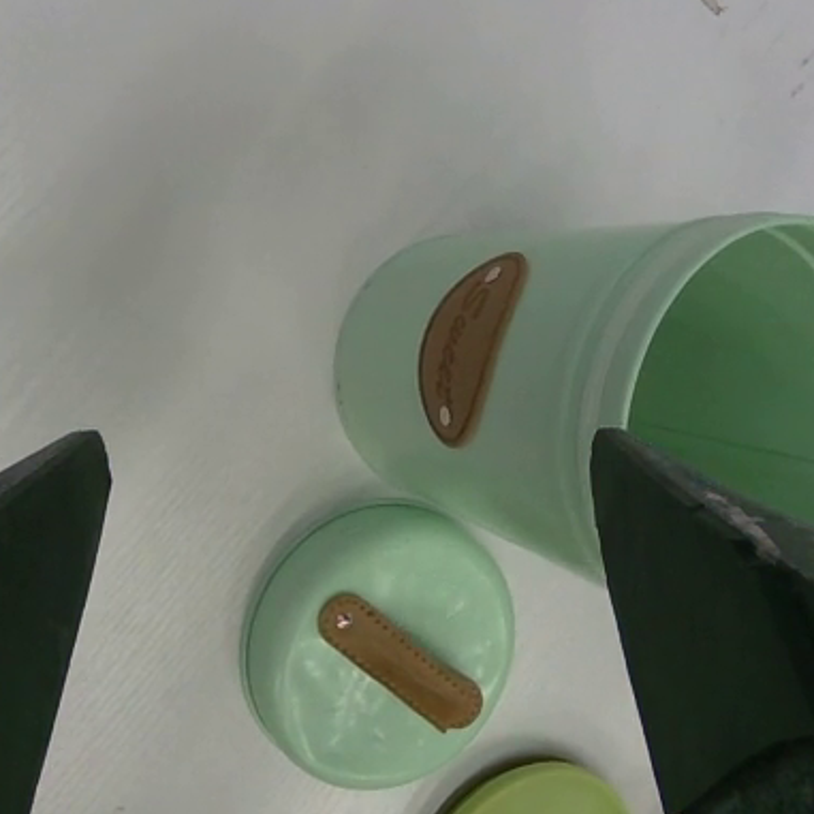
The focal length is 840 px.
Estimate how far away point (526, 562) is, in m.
0.355
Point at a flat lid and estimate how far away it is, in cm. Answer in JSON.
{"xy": [381, 667], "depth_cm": 29.5}
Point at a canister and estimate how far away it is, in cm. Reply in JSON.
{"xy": [622, 383], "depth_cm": 17.6}
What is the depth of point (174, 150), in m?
0.282
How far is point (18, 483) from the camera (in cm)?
11.4
